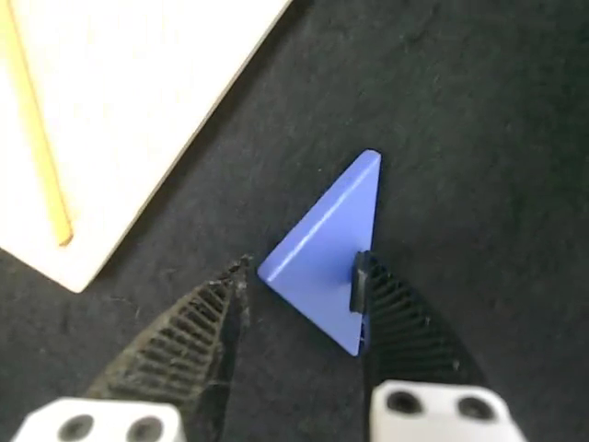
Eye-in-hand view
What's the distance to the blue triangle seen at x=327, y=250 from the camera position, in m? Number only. 0.123
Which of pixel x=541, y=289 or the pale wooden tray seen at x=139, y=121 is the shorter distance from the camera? pale wooden tray seen at x=139, y=121
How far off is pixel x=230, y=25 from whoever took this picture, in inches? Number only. 4.3
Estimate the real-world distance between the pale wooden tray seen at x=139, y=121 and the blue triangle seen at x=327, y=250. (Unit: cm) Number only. 6.4
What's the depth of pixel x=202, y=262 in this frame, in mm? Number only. 131
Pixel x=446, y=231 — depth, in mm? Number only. 131
